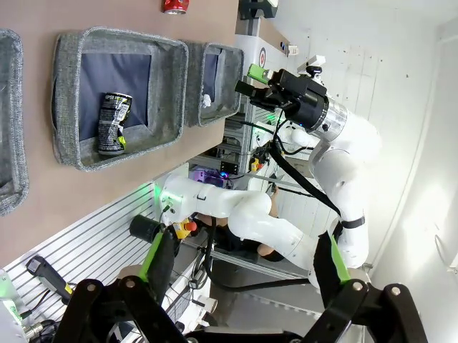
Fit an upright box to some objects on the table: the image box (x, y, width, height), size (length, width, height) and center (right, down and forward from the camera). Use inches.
gray fabric basket: [52, 27, 136, 145]; [11.3, 9.1, 3.1]; [-7.6, -5.5, 17.3] in

